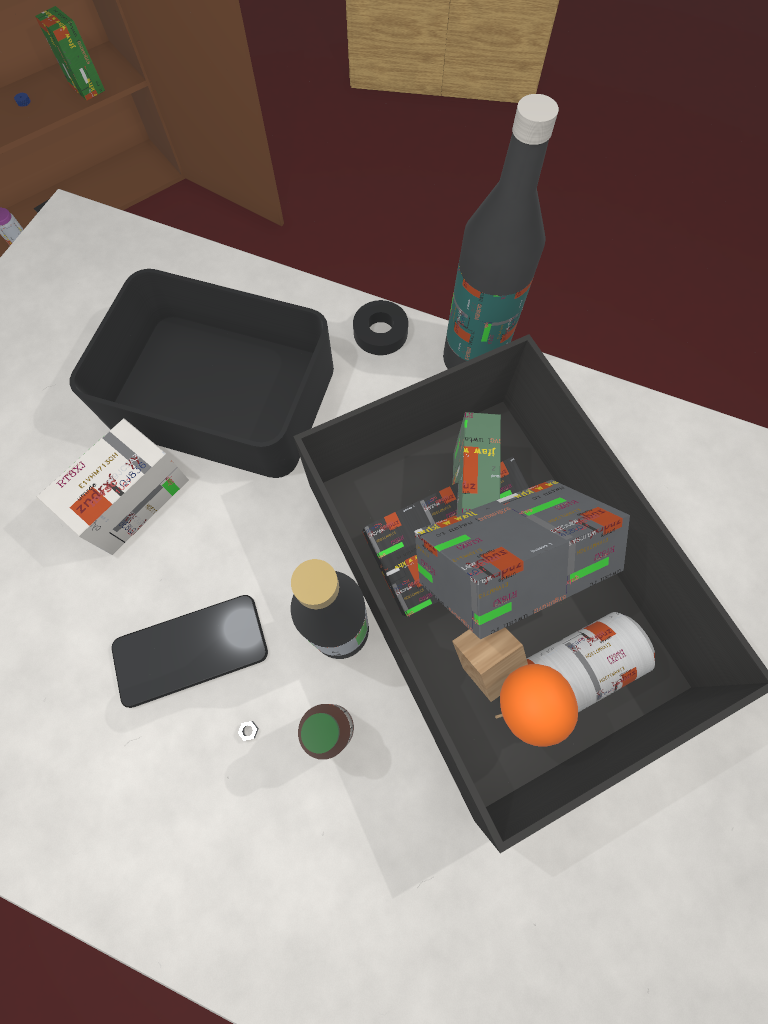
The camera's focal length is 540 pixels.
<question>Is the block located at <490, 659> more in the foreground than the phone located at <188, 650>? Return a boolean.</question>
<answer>True</answer>
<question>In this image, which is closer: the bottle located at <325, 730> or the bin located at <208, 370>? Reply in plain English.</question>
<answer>The nearer one is the bottle.</answer>
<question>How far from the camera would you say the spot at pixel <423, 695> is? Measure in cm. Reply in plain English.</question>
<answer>The depth is 43.0 centimetres.</answer>
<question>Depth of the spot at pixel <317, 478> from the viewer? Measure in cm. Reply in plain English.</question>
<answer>49.3 centimetres, roughly.</answer>
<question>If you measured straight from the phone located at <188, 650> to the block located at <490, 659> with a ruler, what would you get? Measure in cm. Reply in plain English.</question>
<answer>Best guess: 30.3 centimetres.</answer>
